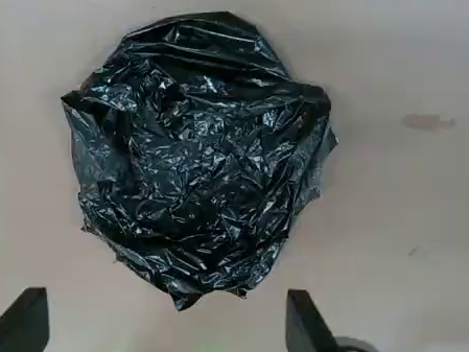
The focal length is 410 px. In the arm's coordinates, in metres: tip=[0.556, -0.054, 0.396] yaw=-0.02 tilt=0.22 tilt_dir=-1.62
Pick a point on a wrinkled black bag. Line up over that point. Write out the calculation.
Wrinkled black bag: pixel (202, 147)
Where the gripper would land: (190, 101)
Error right in the picture ~ 0.014 m
Error up in the picture ~ -0.065 m
Picture right, in the arm's axes = (cos(yaw), sin(yaw)) = (cos(-0.02), sin(-0.02)) = (1.000, -0.020)
Picture up, in the arm's axes = (-sin(yaw), cos(yaw)) = (0.020, 1.000)
Move = error right * picture right + error up * picture up = 0.014 * (1.000, -0.020) + (-0.065) * (0.020, 1.000) = (0.013, -0.065) m
New position = tip + move = (0.556, -0.054) + (0.013, -0.065) = (0.569, -0.119) m
Distance to move = sqrt(0.013**2 + (-0.065)**2) = 0.066 m
Lined up before moving (within 0.02 m)? 0.066 >= 0.02, so no
